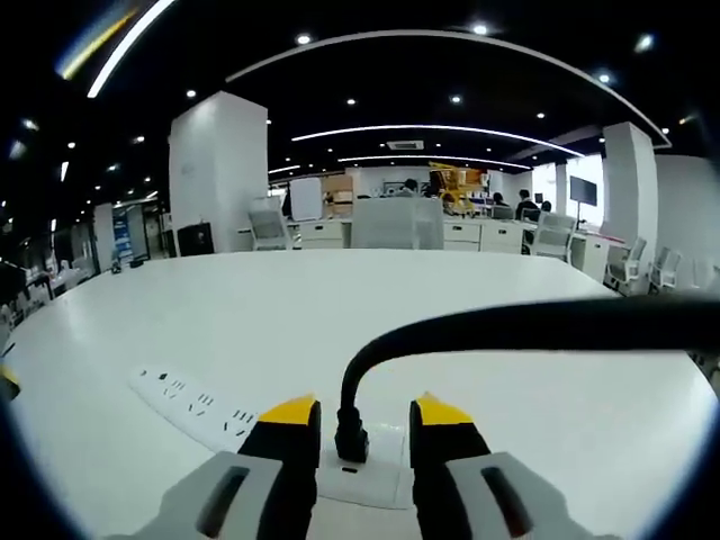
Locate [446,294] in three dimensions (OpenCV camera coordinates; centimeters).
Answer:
(12.4, 1.2, 34.1)

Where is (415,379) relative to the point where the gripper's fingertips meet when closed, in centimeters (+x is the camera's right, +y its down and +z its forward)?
(3.1, 1.9, 4.9)

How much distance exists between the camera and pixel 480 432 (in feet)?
0.39

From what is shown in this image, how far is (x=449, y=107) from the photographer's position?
3133mm

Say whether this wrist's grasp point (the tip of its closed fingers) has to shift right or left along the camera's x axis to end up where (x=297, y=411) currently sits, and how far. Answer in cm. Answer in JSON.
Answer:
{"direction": "left", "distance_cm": 3.9}

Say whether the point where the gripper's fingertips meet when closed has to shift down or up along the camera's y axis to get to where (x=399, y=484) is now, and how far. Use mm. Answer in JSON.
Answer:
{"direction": "down", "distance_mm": 50}

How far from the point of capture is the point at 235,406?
14.7 cm

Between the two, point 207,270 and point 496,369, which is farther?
point 207,270

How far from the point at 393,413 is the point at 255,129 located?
348.2 centimetres

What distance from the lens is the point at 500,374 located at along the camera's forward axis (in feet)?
0.56

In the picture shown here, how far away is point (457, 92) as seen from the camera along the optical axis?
256.9 cm

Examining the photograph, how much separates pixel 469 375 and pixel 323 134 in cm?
571.4

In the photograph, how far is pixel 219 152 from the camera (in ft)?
6.46

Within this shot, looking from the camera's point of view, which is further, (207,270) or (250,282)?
(207,270)

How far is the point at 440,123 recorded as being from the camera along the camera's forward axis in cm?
385.6

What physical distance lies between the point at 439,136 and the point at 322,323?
18.579 ft

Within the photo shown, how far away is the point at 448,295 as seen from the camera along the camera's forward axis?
1.107 ft

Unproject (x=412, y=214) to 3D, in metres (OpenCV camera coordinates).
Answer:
(0.235, -0.346, 1.091)

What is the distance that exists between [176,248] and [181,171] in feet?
3.32

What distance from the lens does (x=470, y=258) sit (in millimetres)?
562

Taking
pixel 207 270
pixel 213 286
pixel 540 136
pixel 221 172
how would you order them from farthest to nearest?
pixel 540 136 → pixel 221 172 → pixel 207 270 → pixel 213 286

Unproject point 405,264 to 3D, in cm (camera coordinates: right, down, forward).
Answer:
(9.2, -4.7, 51.0)

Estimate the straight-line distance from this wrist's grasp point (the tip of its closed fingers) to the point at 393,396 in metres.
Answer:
0.04

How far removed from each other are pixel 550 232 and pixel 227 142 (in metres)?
3.43

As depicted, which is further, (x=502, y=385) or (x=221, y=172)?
(x=221, y=172)

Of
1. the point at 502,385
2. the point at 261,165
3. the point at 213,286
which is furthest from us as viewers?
the point at 261,165

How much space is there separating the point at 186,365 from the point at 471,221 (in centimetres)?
198.5
